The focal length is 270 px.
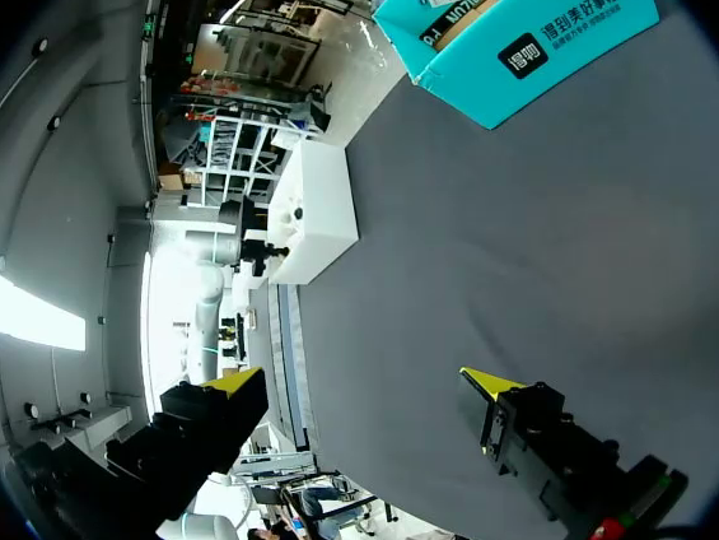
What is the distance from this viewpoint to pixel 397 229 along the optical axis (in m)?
0.521

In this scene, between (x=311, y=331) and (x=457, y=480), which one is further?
(x=311, y=331)

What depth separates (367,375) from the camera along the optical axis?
0.593 metres

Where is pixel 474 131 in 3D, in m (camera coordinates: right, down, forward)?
(0.180, -0.220, 0.356)

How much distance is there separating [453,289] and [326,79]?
13.275ft

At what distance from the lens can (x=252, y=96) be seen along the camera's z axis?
8.578ft

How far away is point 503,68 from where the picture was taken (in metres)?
0.215

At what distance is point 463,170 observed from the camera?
0.378 metres

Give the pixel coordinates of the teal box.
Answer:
[535,38]

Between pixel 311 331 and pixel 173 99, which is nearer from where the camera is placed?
pixel 311 331

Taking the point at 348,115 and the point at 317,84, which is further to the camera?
the point at 317,84

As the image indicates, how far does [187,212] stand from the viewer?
4.331 m

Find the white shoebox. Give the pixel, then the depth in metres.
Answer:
(318, 210), 0.611 metres

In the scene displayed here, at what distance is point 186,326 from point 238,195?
3915 millimetres

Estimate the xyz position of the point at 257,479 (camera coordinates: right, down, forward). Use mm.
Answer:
(-801, 1619, 1491)

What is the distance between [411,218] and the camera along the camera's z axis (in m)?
0.485

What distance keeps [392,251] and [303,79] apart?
213.56 inches

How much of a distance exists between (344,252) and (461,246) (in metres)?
0.377

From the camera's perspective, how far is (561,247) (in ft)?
0.809
